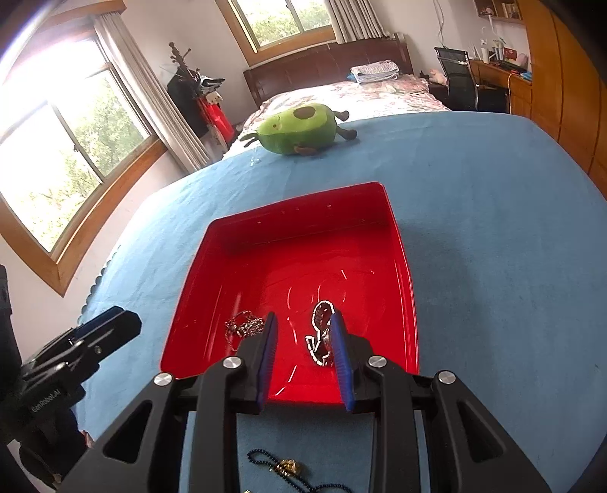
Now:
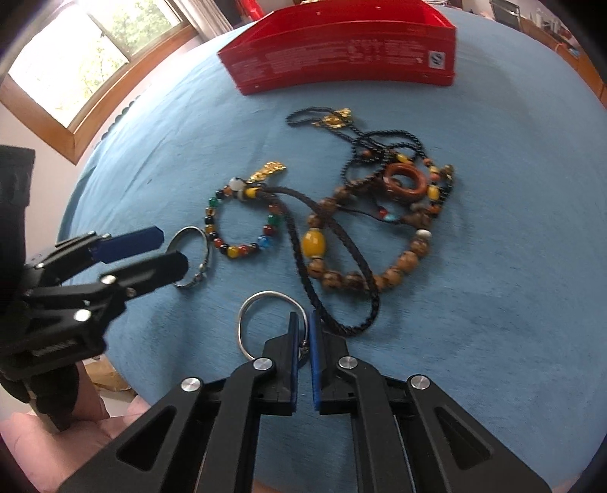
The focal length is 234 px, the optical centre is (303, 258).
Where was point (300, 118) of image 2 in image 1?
[258, 455]
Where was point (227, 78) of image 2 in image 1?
hidden
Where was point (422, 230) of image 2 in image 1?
out of view
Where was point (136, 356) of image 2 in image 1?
out of view
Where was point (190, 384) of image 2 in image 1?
on the gripper
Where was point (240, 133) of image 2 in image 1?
hidden
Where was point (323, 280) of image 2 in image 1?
out of view
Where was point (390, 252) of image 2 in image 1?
out of view
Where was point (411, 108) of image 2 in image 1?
[352, 454]
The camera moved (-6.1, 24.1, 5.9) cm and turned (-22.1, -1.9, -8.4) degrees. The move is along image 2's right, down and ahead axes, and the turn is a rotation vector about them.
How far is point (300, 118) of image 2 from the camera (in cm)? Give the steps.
Same point in image 1: (258, 455)
Lens distortion: too large to triangulate
Estimated depth ≈ 18.1 cm
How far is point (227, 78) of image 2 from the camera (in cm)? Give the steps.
Same point in image 1: hidden, so can't triangulate
Estimated depth ≈ 26.8 cm
